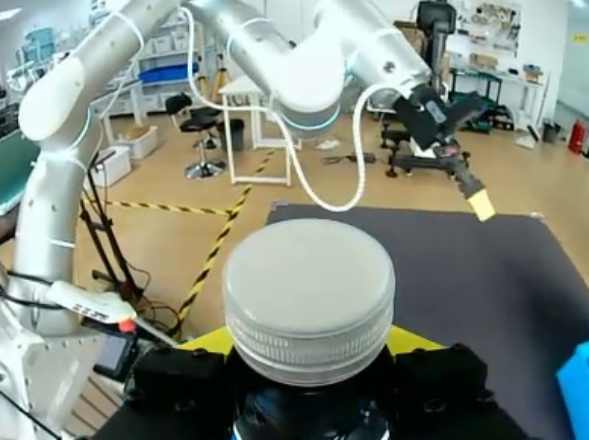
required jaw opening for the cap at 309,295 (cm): 4.1
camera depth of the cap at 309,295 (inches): 2.9
